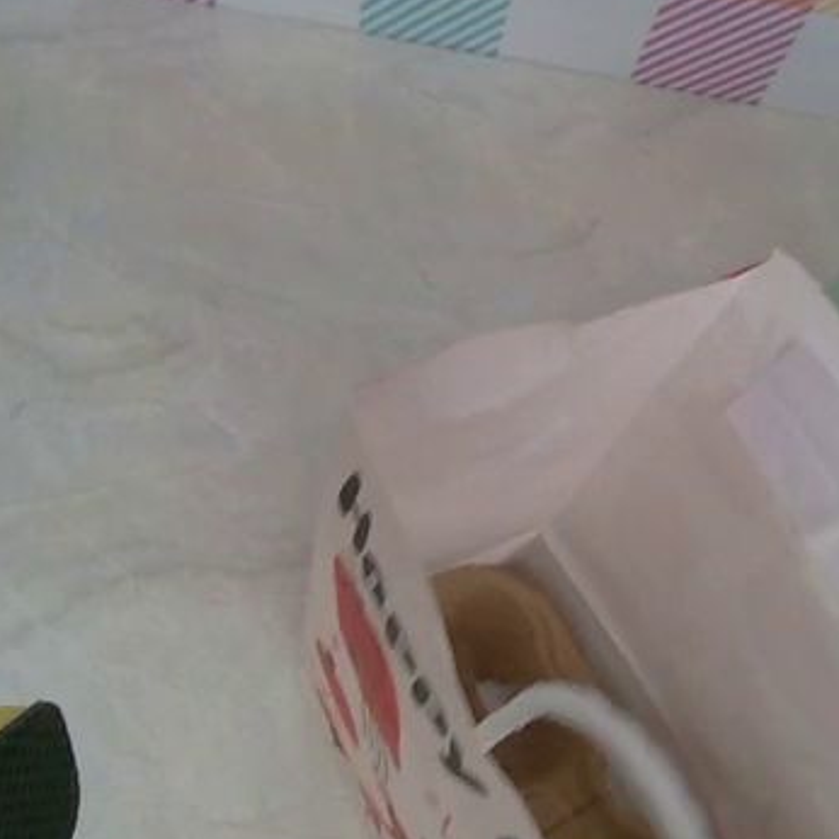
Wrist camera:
The red-and-white paper bag located at (689, 517) is located 21.5 cm from the end effector's fingertips.
